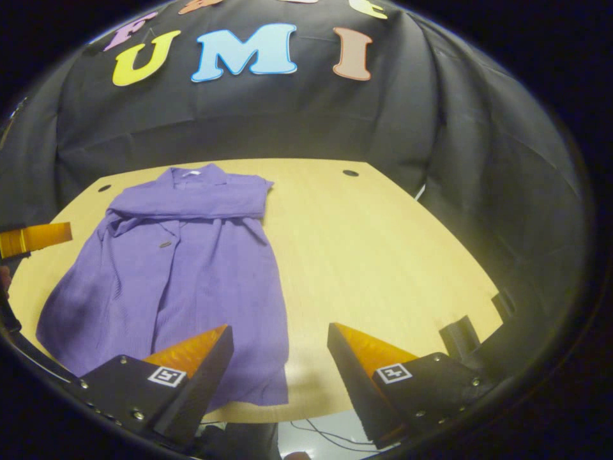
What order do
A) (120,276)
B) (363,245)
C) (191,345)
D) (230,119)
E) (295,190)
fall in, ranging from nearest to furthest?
(191,345), (120,276), (363,245), (295,190), (230,119)

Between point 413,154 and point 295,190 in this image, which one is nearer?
point 295,190

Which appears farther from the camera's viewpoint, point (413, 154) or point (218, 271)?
point (413, 154)

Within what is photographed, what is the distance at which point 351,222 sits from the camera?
40.0 centimetres

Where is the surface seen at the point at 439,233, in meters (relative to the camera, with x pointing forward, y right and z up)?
(0.412, 0.317, -0.007)

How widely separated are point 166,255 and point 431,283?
1.400ft

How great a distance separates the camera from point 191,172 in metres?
0.490

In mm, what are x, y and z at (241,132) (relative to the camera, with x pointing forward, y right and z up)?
(589, -205, 373)

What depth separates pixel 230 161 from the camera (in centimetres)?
62.8

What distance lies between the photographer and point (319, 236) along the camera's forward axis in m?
0.353

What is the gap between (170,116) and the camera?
0.486 meters

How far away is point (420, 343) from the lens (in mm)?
200

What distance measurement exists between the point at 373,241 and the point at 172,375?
35.8cm

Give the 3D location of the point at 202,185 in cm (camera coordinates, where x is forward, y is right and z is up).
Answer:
(44.5, -25.3, 12.7)

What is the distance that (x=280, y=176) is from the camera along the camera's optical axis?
1.817 ft

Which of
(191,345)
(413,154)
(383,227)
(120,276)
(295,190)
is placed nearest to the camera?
(191,345)

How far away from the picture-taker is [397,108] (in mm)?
594

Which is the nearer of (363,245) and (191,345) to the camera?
(191,345)

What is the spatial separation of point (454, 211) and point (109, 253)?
3.187 feet

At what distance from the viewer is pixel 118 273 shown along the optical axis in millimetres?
203

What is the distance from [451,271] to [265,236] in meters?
0.354

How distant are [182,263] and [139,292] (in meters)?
0.082

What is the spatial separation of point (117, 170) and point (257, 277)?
2.761ft
